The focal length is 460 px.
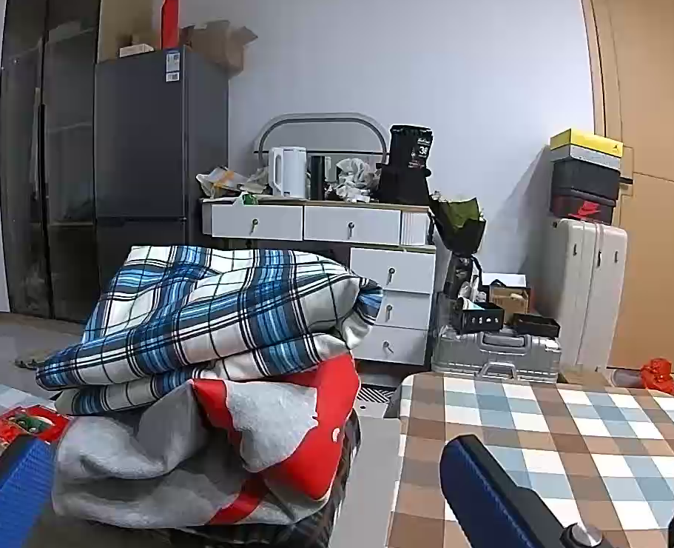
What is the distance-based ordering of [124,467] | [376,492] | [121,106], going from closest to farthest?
[124,467] → [376,492] → [121,106]

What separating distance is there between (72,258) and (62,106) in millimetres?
739

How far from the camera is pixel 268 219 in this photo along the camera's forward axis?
168.3 cm

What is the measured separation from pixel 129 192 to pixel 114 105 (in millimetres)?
389

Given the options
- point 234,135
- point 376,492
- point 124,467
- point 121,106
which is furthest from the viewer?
point 234,135

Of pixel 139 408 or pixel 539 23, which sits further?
pixel 539 23

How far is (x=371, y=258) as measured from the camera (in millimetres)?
1706

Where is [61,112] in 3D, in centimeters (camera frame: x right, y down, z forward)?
(-123.0, -79.0, 174.2)

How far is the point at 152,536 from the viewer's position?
29.5 centimetres

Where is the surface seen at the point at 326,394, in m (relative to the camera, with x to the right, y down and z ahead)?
(-0.005, 0.076, 0.283)

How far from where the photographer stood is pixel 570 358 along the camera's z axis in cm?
164.2

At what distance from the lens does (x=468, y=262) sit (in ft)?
6.147

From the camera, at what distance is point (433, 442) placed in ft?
1.924

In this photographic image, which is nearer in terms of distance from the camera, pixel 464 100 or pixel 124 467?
pixel 124 467

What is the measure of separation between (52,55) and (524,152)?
226.1cm

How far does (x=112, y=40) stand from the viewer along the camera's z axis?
1762 millimetres

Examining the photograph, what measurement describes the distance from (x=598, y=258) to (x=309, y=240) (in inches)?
44.79

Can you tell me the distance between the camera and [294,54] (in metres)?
2.007

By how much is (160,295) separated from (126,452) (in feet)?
0.357

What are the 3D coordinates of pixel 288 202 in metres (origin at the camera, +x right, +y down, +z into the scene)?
(-0.176, -0.266, 1.677)

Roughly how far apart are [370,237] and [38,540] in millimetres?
1501

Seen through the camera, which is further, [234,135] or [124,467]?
[234,135]

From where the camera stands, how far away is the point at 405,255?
1.694 meters
